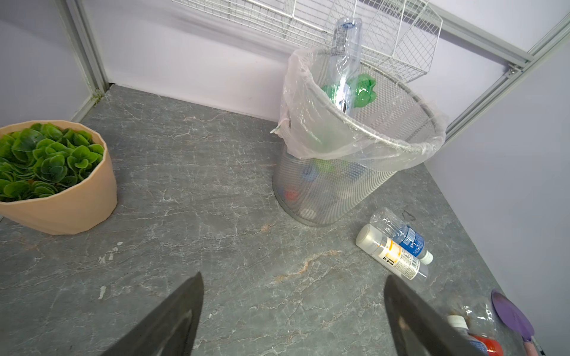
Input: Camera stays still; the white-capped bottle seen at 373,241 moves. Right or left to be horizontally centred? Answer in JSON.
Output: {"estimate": "left"}
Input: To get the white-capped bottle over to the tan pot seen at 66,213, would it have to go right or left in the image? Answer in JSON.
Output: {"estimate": "left"}
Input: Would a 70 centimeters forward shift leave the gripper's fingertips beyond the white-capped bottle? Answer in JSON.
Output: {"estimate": true}
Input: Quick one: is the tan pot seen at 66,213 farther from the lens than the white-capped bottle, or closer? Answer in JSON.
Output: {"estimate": "closer"}
